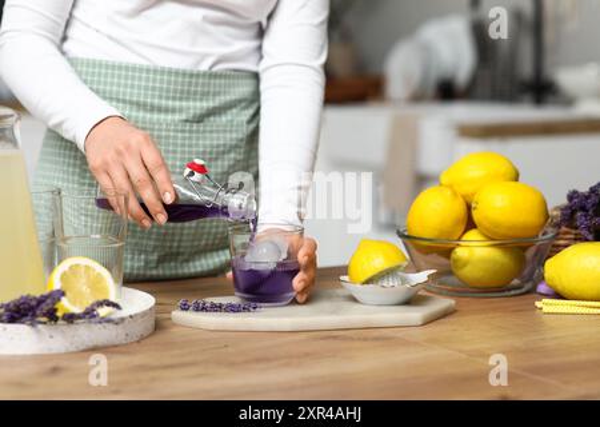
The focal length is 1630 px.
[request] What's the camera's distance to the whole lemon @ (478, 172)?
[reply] 6.4 ft
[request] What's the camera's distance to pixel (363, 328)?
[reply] 5.7 ft
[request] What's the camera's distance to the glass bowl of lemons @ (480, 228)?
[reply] 6.2 ft
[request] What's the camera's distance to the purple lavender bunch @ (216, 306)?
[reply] 5.8 ft
